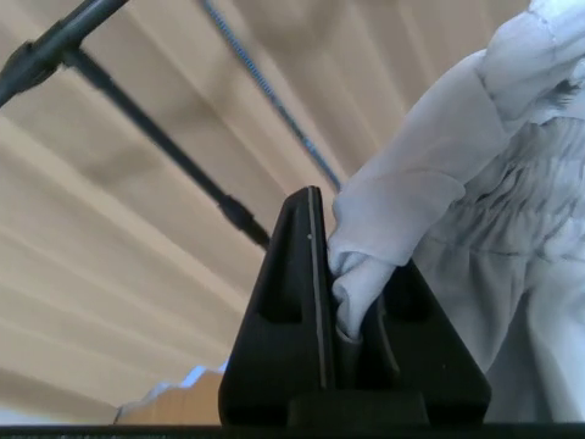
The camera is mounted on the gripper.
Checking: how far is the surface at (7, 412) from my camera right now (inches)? 51.3 in
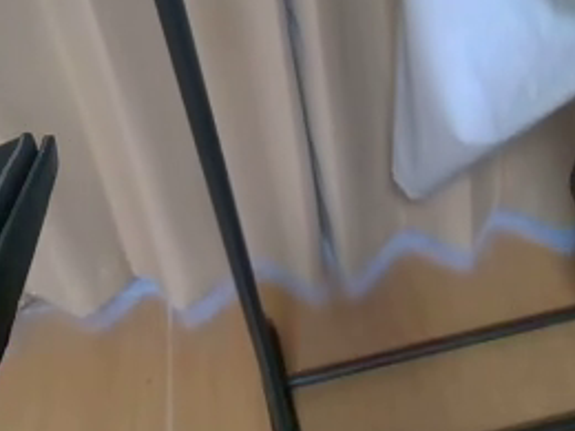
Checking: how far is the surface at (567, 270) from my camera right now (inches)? 44.8 in
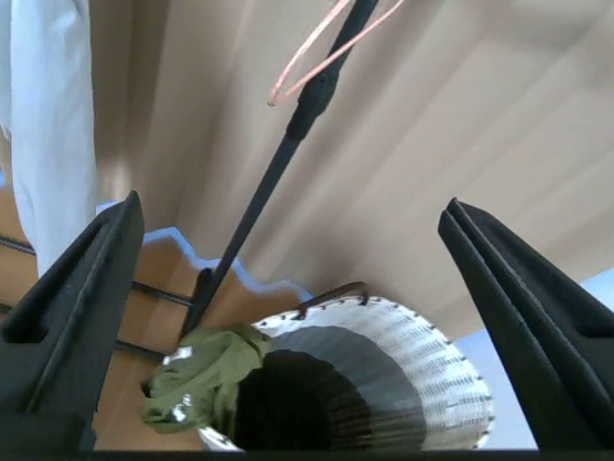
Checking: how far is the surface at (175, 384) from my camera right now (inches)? 21.9 in
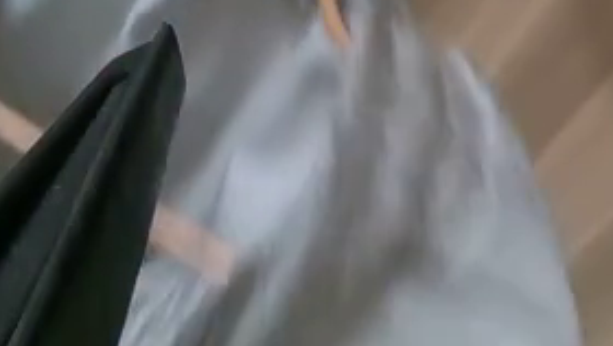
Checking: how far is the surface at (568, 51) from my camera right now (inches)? 26.1 in
